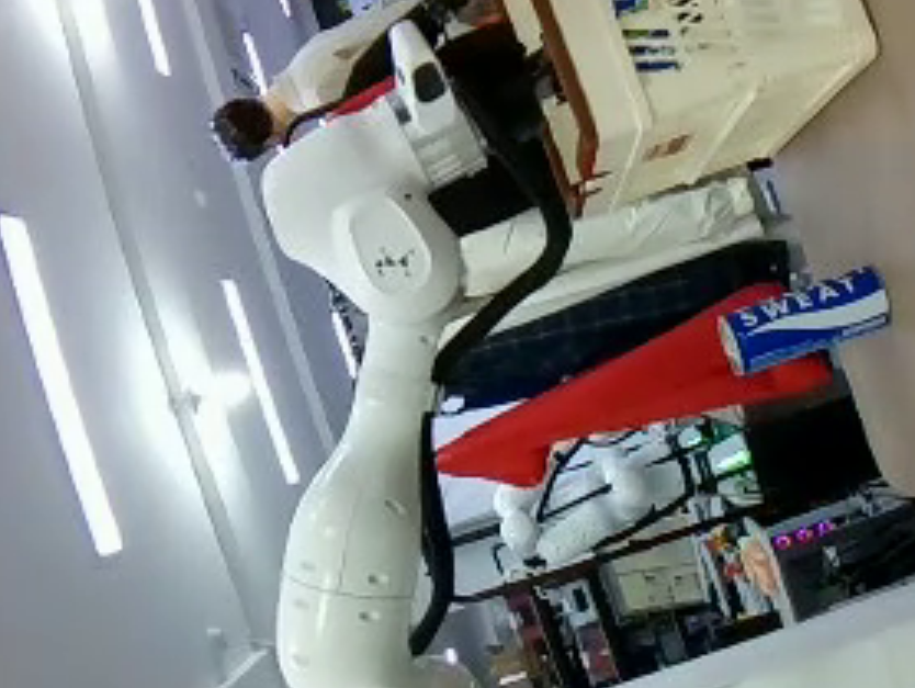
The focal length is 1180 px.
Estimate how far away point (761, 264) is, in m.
2.088
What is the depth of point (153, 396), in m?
4.322
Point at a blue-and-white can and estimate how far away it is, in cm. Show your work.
Pixel: (840, 307)
Endpoints: (726, 346), (886, 293)
Size in the image = √((886 − 726)² + (346 − 293)²) = 169 px
Physical size ≈ 13.7 cm
Depth = focal length × physical size / size in the image = 1180 × 13.7 / 169 = 95.7 cm
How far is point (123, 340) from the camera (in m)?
4.123
